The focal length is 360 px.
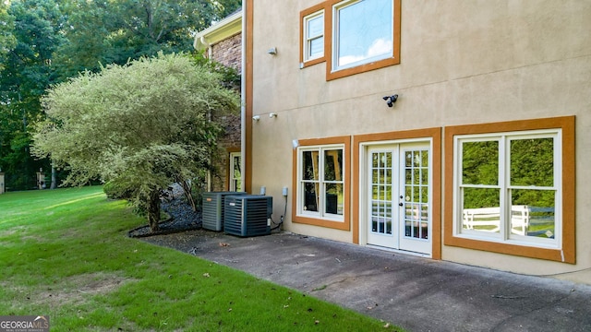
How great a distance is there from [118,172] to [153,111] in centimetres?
170

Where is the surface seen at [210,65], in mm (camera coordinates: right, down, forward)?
(-2762, -3270, 11742)

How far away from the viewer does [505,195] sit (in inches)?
228

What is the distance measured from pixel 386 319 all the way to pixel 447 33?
509cm

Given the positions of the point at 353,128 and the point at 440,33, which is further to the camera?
the point at 353,128

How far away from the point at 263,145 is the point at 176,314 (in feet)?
21.5

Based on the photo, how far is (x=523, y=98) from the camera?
5.61 metres

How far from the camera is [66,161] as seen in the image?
8.91 m

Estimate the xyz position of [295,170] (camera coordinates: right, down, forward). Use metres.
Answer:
(-0.01, 0.11, 9.44)

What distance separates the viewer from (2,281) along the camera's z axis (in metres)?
5.89

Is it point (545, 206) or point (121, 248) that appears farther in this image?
point (121, 248)

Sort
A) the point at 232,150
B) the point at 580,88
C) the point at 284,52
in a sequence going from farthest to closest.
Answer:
the point at 232,150 > the point at 284,52 > the point at 580,88

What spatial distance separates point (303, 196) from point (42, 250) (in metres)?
6.08

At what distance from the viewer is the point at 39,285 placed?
5660 millimetres

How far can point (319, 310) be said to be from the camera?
170 inches

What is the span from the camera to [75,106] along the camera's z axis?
27.9 ft

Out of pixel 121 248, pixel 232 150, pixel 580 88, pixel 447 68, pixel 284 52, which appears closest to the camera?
pixel 580 88

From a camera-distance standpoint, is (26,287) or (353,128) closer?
(26,287)

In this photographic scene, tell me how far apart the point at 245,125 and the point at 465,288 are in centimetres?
760

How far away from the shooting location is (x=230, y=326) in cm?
391

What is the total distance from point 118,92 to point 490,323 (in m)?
8.32

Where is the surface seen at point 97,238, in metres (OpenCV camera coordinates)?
(-5.01, 1.83, 9.18)

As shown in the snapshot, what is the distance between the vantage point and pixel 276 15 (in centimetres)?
1003
